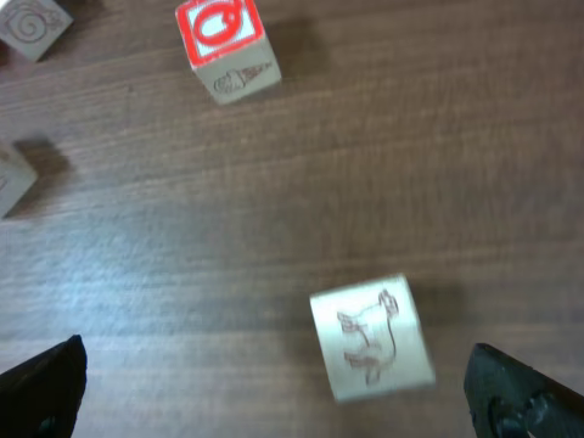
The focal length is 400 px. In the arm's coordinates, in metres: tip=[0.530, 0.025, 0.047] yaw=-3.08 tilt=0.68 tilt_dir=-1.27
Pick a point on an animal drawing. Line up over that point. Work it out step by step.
Animal drawing: at (368, 324)
Going straight down, the gripper lands at: (303, 344)
Error right in the picture: about 0.023 m
Error up in the picture: about 0.009 m
Picture right, in the arm's axes = (cos(yaw), sin(yaw)) = (cos(-3.08), sin(-3.08)) = (-0.998, -0.062)
Picture up, in the arm's axes = (-sin(yaw), cos(yaw)) = (0.062, -0.998)
Move = error right * picture right + error up * picture up = 0.023 * (-0.998, -0.062) + 0.009 * (0.062, -0.998) = (-0.022, -0.010) m
Target = tip + move = (0.530, 0.025) + (-0.022, -0.010) = (0.508, 0.015) m
Length of the move = sqrt((-0.022)^2 + (-0.010)^2) = 0.024 m
Lined up to begin with (within 0.02 m)? 0.024 >= 0.02, so no
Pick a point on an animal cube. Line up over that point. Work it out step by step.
Animal cube: at (232, 60)
Going straight down, the gripper lands at: (303, 344)
Error right in the picture: about -0.023 m
Error up in the picture: about 0.104 m
Picture right, in the arm's axes = (cos(yaw), sin(yaw)) = (cos(-3.08), sin(-3.08)) = (-0.998, -0.062)
Picture up, in the arm's axes = (-sin(yaw), cos(yaw)) = (0.062, -0.998)
Move = error right * picture right + error up * picture up = -0.023 * (-0.998, -0.062) + 0.104 * (0.062, -0.998) = (0.029, -0.102) m
Target = tip + move = (0.530, 0.025) + (0.029, -0.102) = (0.559, -0.077) m
Length of the move = sqrt(0.029^2 + (-0.102)^2) = 0.106 m
Lined up to begin with (within 0.02 m)? 0.106 >= 0.02, so no
